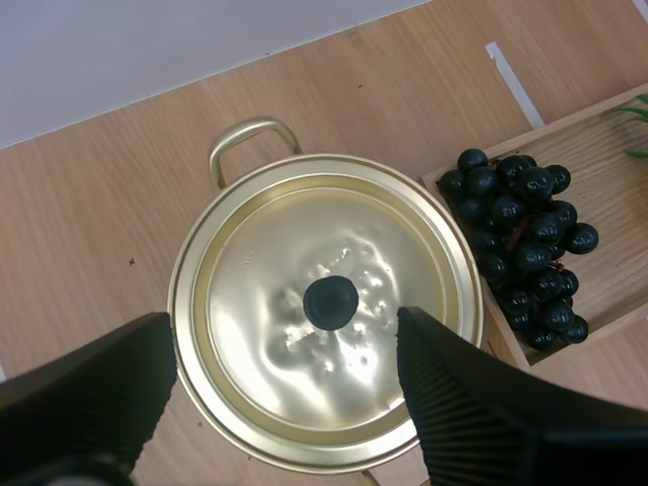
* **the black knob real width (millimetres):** 27
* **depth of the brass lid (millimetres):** 210
